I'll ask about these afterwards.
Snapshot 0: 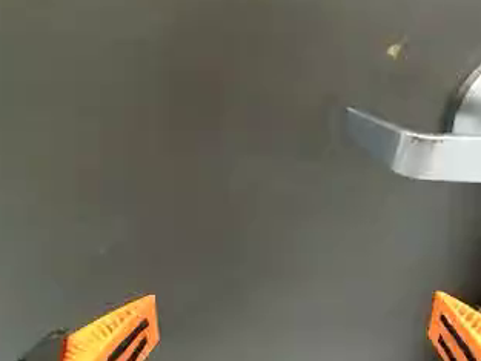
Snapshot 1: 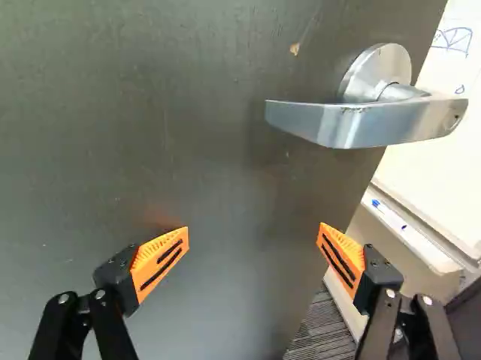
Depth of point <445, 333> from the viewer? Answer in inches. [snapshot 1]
Somewhere near 3 inches.

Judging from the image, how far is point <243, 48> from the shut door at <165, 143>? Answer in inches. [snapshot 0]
That's roughly 3 inches.

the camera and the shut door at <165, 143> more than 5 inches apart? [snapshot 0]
yes

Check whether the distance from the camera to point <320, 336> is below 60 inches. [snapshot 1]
yes

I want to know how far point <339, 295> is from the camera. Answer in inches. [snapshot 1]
I'd estimate 37 inches.

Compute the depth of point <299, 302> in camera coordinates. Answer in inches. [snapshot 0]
Looks like 12 inches.

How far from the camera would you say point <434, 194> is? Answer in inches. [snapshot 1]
That's 18 inches.

